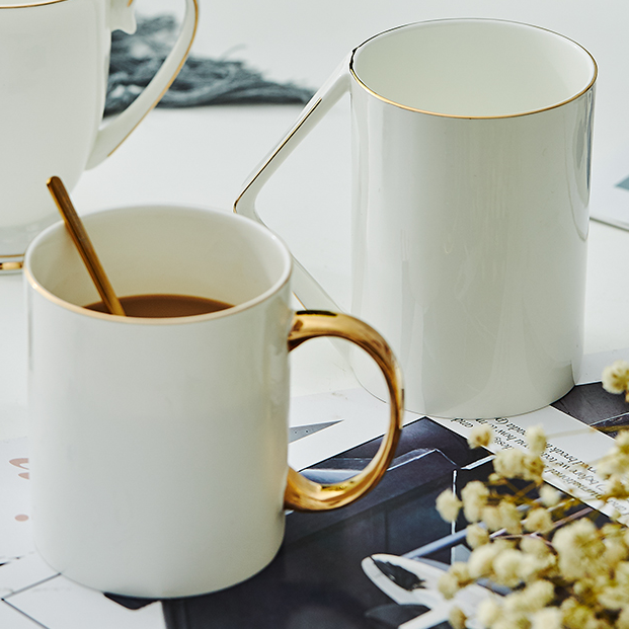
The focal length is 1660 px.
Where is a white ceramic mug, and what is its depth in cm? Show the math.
Location: (466, 208)
Edges: (448, 19), (484, 414)
Apparent span = sqrt((484 - 448)^2 + (414 - 19)^2) = 397 px
True span: about 13.0 cm
Depth = focal length * true span / apparent span = 1660 * 13.0 / 397 = 54.4 cm
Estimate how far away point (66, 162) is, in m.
0.649
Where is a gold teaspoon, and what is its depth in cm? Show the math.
Location: (84, 245)
Edges: (51, 177), (119, 316)
Apparent span = sqrt((119 - 51)^2 + (316 - 177)^2) = 155 px
True span: about 4.6 cm
Depth = focal length * true span / apparent span = 1660 * 4.6 / 155 = 49.3 cm
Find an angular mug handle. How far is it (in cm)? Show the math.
Location: (281, 155)
Edges: (295, 293), (347, 56)
Apparent span = sqrt((347 - 295)^2 + (293 - 56)^2) = 243 px
True span: about 8.4 cm
Depth = focal length * true span / apparent span = 1660 * 8.4 / 243 = 57.4 cm
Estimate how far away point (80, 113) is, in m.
0.641
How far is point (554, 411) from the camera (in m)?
0.561
